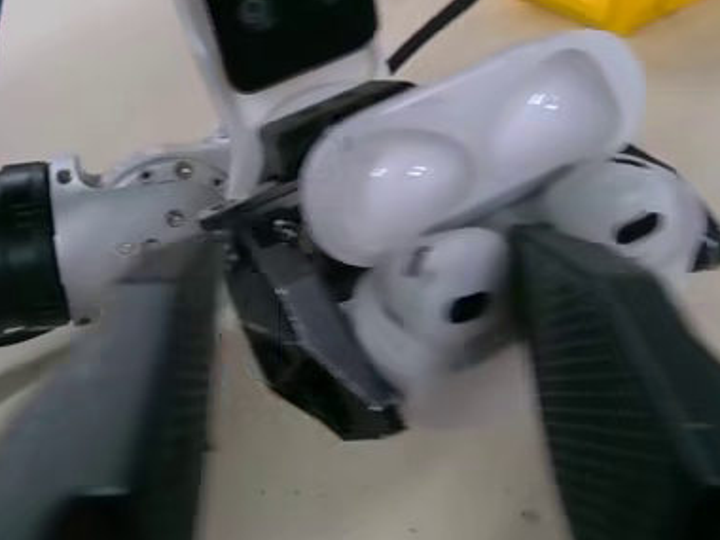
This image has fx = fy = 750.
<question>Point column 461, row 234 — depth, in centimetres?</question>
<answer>11.5 cm</answer>
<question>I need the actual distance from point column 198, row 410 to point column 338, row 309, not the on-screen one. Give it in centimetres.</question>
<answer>4.8 cm</answer>
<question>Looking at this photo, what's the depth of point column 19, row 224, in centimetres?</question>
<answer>23.9 cm</answer>
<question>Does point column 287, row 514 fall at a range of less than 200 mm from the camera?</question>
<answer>no</answer>
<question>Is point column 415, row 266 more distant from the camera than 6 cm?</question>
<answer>yes</answer>
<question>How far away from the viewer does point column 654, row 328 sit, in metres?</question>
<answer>0.076 m</answer>
